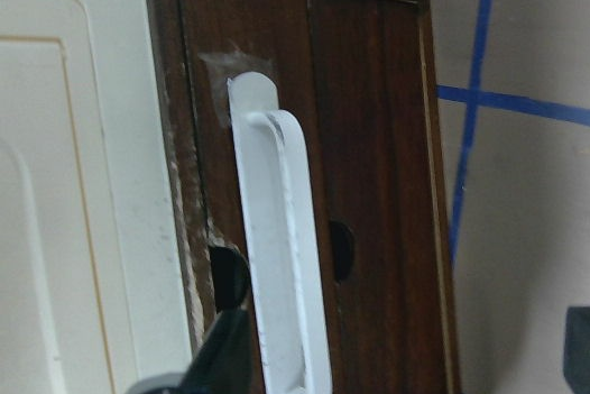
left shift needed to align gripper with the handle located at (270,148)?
yes
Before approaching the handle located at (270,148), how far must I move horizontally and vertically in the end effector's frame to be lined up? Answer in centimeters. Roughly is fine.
7 cm to the left / 3 cm up
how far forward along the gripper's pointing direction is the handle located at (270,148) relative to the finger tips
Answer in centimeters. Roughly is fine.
13 cm
